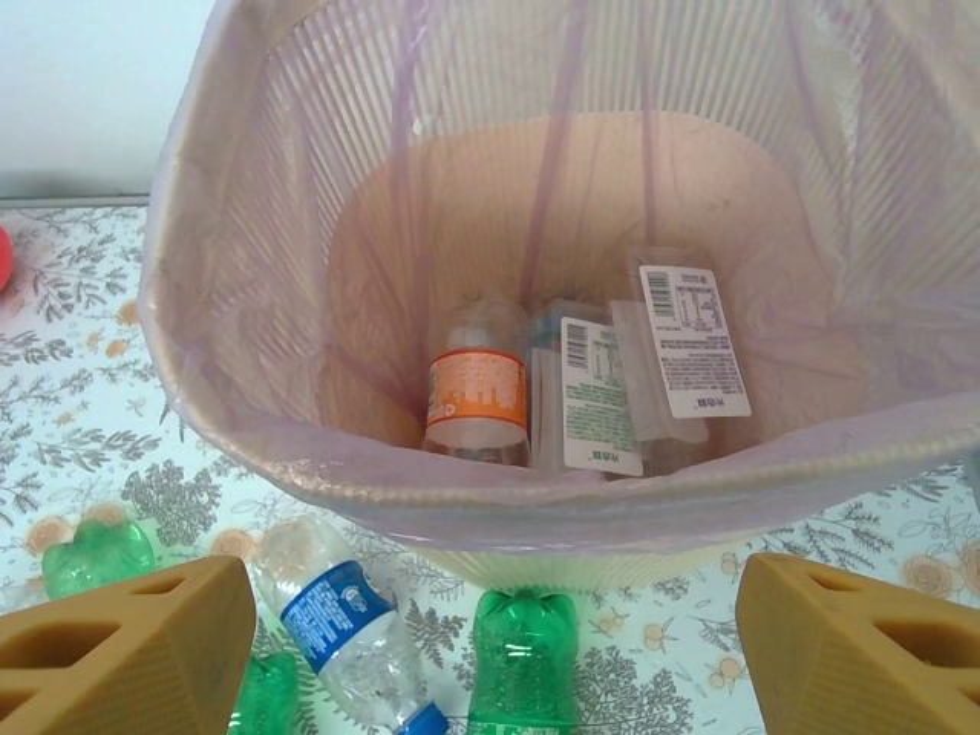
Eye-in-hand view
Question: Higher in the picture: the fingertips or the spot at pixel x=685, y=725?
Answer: the fingertips

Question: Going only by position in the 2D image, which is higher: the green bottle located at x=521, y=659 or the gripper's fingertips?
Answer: the gripper's fingertips

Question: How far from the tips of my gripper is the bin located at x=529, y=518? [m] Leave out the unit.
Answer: 0.040

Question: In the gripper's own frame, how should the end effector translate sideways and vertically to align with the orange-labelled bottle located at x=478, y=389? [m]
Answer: left 0.008 and down 0.087

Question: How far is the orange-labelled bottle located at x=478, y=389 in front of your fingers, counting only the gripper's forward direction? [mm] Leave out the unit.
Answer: 224

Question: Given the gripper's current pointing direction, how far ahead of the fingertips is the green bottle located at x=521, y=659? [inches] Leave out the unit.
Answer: 6.2

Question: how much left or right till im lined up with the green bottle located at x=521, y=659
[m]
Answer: right 0.016

